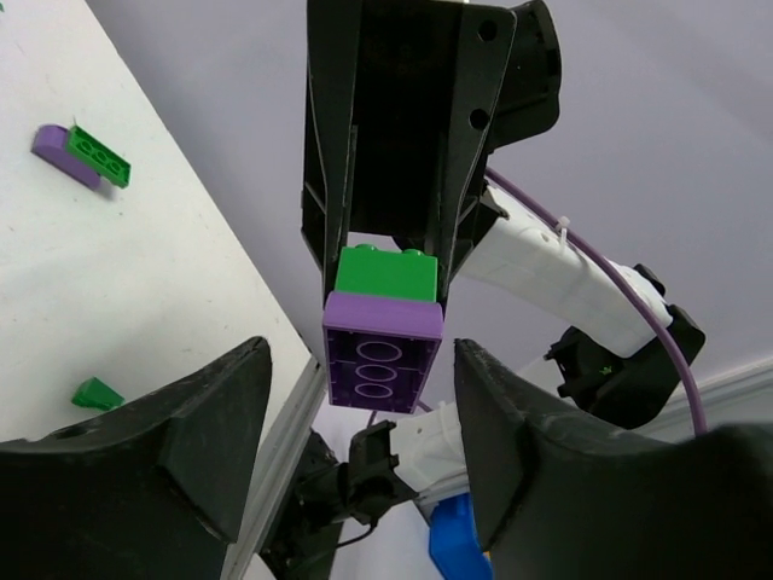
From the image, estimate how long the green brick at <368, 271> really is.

about 31 mm

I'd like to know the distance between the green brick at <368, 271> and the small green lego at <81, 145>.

about 431 mm

